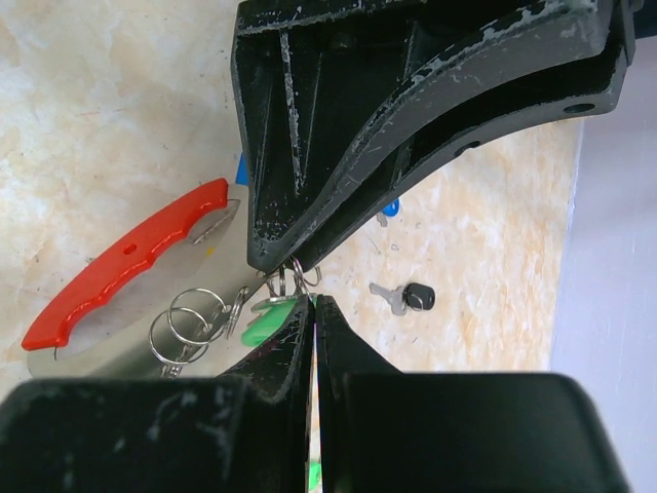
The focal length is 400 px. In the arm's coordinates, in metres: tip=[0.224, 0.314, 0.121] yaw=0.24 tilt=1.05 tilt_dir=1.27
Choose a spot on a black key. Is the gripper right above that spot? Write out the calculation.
Black key: pixel (418, 295)
Going straight down, the gripper lands at: (189, 279)
Offset right in the image ~ 0.205 m
Offset up in the image ~ -0.028 m
Image right, in the arm's axes = (cos(yaw), sin(yaw)) = (cos(0.24), sin(0.24)) = (0.971, 0.238)
Image up, in the arm's axes = (-sin(yaw), cos(yaw)) = (-0.238, 0.971)
Move = offset right * image right + offset up * image up = 0.205 * (0.971, 0.238) + (-0.028) * (-0.238, 0.971) = (0.206, 0.022) m
Goal = tip + move = (0.224, 0.314) + (0.206, 0.022) = (0.430, 0.336) m
Distance to move = sqrt(0.206**2 + 0.022**2) = 0.207 m
Lined up (within 0.02 m)? 0.207 >= 0.02, so no
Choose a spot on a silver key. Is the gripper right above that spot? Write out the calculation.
Silver key: pixel (393, 297)
Going straight down, the gripper lands at: (189, 279)
Offset right in the image ~ 0.179 m
Offset up in the image ~ -0.027 m
Image right, in the arm's axes = (cos(yaw), sin(yaw)) = (cos(0.24), sin(0.24)) = (0.971, 0.238)
Image up, in the arm's axes = (-sin(yaw), cos(yaw)) = (-0.238, 0.971)
Move = offset right * image right + offset up * image up = 0.179 * (0.971, 0.238) + (-0.027) * (-0.238, 0.971) = (0.180, 0.016) m
Goal = tip + move = (0.224, 0.314) + (0.180, 0.016) = (0.404, 0.330) m
Distance to move = sqrt(0.180**2 + 0.016**2) = 0.181 m
Lined up (within 0.02 m)? 0.181 >= 0.02, so no
